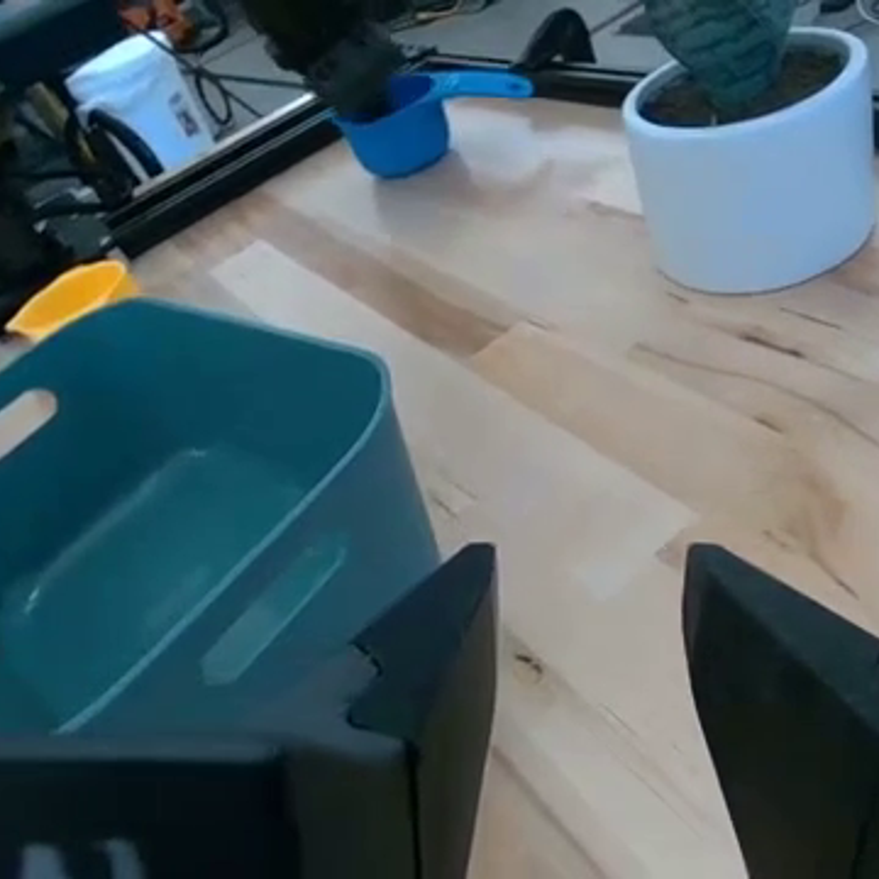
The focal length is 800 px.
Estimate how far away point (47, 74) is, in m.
0.92
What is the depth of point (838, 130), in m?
0.30
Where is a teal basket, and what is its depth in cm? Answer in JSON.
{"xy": [120, 577], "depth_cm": 32.6}
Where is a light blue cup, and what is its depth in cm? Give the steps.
Position in the image: (396, 142)
Endpoints: (360, 157), (483, 74)
Size in pixels = sqrt((483 - 360)**2 + (157 - 74)**2) = 148 px
True size ~ 10.7 cm
Distance from the camera = focal length * true size / size in pixels = 800 * 10.7 / 148 = 57.8 cm
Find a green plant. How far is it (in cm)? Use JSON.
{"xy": [721, 50], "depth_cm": 30.7}
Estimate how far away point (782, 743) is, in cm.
7.4
